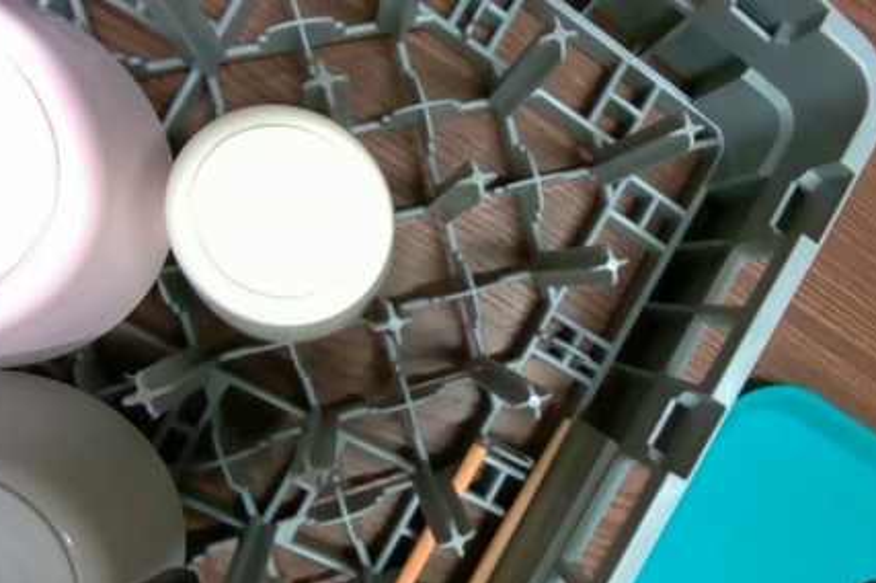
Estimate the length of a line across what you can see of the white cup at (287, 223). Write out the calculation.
Physical size ≈ 5.6 cm
Opposite edges: (167, 223), (394, 223)
Size in the image = 394 - 167 = 227 px
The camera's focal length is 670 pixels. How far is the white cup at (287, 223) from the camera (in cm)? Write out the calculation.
Depth = focal length * physical size / size in the image = 670 * 5.6 / 227 = 16.5 cm
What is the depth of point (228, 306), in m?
0.172
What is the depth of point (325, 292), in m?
0.178
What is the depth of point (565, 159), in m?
0.304
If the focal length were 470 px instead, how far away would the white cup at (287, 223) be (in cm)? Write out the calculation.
Depth = focal length * physical size / size in the image = 470 * 5.6 / 227 = 11.6 cm
